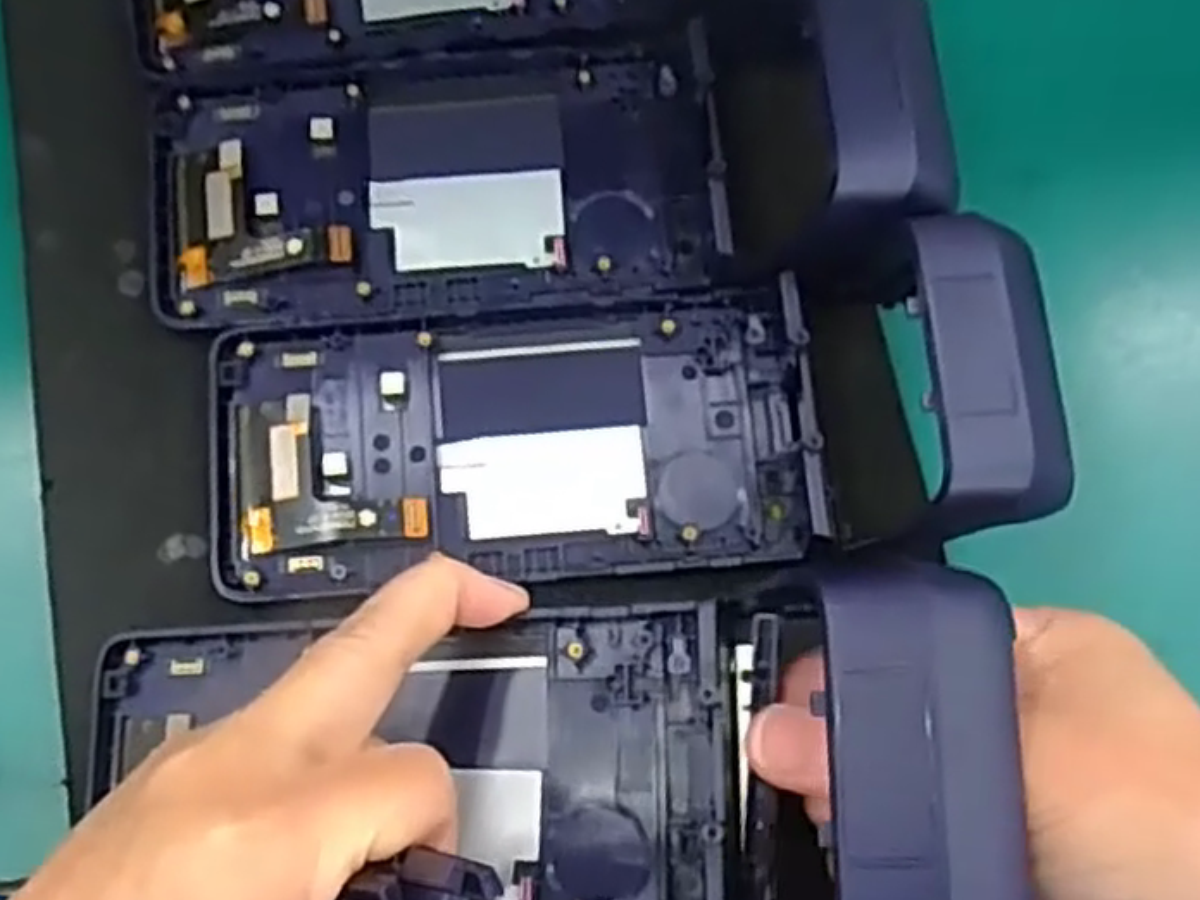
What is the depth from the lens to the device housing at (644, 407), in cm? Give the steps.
Edge pixels: (211, 504), (1052, 363)
Physical size across the line of sight ≈ 22.5 cm
Size in the image = √((1052 − 211)² + (504 − 363)²) = 853 px
Focal length ≈ 1150 px
Distance from the camera = focal length × physical size ÷ size in the image = 1150 × 22.5 ÷ 853 = 30.3 cm
